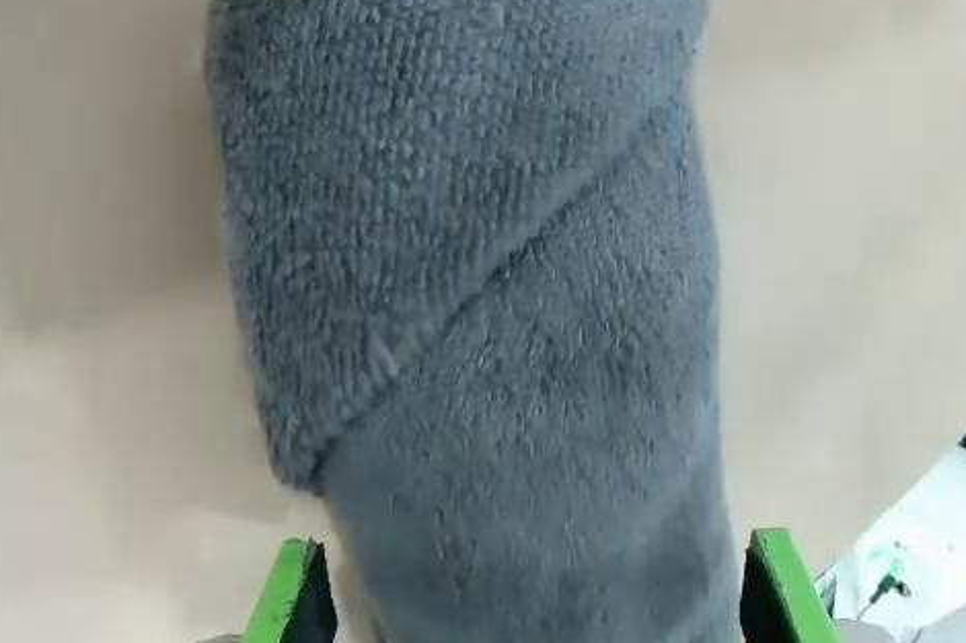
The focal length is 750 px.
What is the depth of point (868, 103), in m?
0.261
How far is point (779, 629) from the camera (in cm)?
11.2
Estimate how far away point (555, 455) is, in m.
0.125
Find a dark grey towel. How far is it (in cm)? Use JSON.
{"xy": [490, 397], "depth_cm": 12.0}
